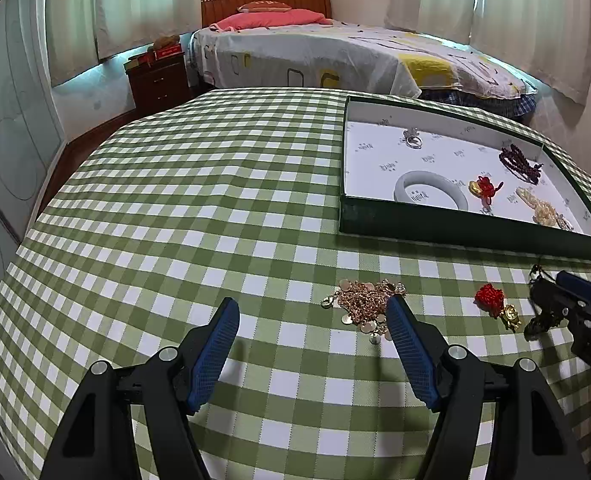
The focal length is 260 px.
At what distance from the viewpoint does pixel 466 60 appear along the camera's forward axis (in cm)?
77.9

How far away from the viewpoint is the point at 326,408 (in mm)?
112

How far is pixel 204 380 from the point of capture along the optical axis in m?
0.07

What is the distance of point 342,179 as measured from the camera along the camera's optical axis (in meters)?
0.17

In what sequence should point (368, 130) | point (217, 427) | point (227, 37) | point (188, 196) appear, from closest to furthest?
1. point (217, 427)
2. point (188, 196)
3. point (368, 130)
4. point (227, 37)

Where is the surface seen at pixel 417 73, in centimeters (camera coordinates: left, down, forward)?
(-27.7, -38.7, 46.8)

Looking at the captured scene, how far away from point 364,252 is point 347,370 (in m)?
0.08

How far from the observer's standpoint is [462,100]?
2.004 ft

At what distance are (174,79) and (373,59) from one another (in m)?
1.73

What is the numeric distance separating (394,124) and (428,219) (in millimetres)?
205

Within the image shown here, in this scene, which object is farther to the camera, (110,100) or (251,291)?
(110,100)

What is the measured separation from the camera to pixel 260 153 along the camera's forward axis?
0.867ft

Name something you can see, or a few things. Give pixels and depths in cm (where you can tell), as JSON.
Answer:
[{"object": "nightstand", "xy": [157, 78], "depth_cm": 146.4}, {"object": "gold coin chain", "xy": [367, 301]}, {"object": "bed", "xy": [310, 52], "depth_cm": 64.1}]

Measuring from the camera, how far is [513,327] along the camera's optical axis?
126 millimetres

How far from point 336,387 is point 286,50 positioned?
0.95m

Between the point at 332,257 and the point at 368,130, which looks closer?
the point at 332,257

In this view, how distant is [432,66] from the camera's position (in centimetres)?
47.3

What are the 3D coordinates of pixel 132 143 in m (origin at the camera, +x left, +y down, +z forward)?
(0.250, -0.144, 0.321)
